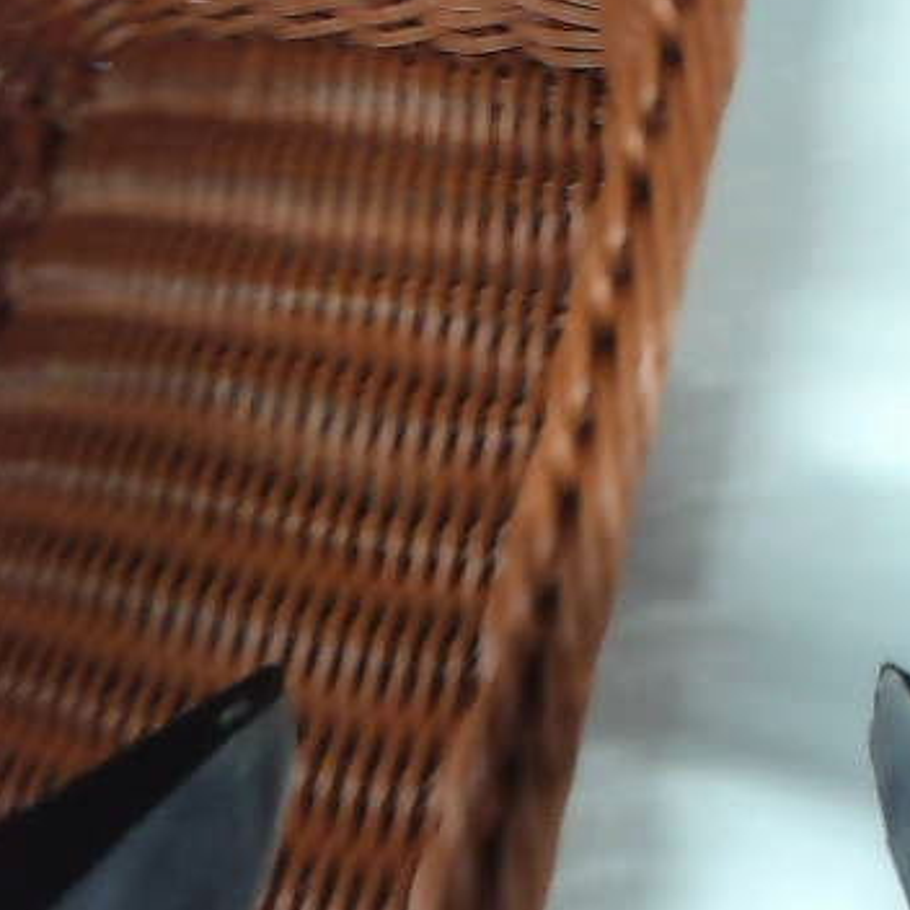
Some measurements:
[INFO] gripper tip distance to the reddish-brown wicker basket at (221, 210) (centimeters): 15.1
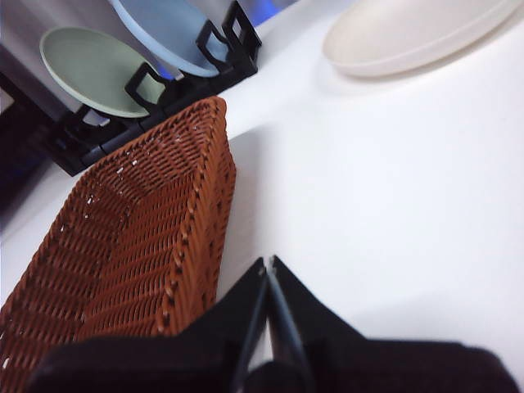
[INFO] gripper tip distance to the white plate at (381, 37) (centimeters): 35.6
